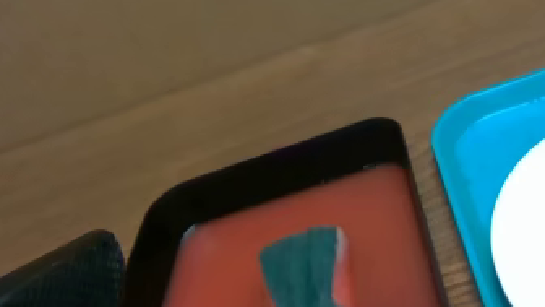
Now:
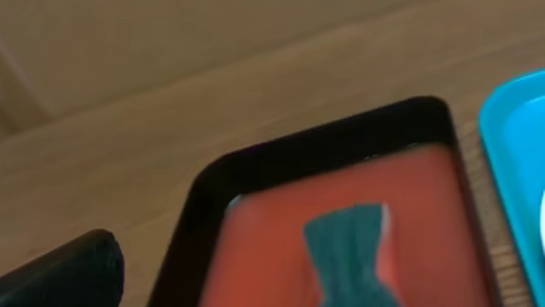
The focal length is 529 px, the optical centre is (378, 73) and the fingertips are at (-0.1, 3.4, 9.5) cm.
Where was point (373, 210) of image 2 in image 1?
[328, 234]
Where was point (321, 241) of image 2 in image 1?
[277, 267]
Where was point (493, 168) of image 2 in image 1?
[446, 186]
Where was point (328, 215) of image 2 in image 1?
[284, 241]
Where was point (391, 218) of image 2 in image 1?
[346, 241]
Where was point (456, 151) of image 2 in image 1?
[409, 172]
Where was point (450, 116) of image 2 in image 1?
[402, 136]
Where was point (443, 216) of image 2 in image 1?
[398, 237]
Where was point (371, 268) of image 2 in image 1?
[327, 293]
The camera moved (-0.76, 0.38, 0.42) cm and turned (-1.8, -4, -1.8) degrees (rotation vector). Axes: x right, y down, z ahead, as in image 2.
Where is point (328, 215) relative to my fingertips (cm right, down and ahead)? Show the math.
In image 1: (284, 241)
Lens distortion: small, but the point shifts too little to triangulate reliably
Estimated depth ≈ 31.2 cm
Right of the camera = (x − centre x) × depth ÷ focal length = (328 − 378) × 31.2 ÷ 529 = -2.9 cm
Down from the camera = (y − centre y) × depth ÷ focal length = (215 − 73) × 31.2 ÷ 529 = 8.4 cm
From the fingertips = (right, down, depth) − fingertips = (-2.9, 8.4, 31.2) − (-0.1, 3.4, 9.5) = (-2.8, 5.0, 21.7) cm
Between the fingers? no
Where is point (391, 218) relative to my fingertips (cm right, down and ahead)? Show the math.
In image 1: (346, 241)
Lens distortion: small
Without the rotation = (346, 241) rotated by (1.8, 4, 1.8) degrees = (378, 222)
Disparity in x = 378 − 391 = -13 px
Pixels from centre = 378 − 378 = 0 px
Depth = (focal length × move right − pixels from centre × move ahead) ÷ disparity = (529 × (-0.76) − 0 × 0.42) ÷ (-13) = (-402.04 − 0) ÷ (-13) = -402.04 ÷ (-13) = 30.9 cm
Right of the camera = (x − centre x) × depth ÷ focal length = (391 − 378) × 30.9 ÷ 529 = 0.8 cm
Down from the camera = (y − centre y) × depth ÷ focal length = (218 − 73) × 30.9 ÷ 529 = 8.5 cm
From the fingertips = (right, down, depth) − fingertips = (0.8, 8.5, 30.9) − (-0.1, 3.4, 9.5) = (0.9, 5.1, 21.4) cm
Between the fingers? no
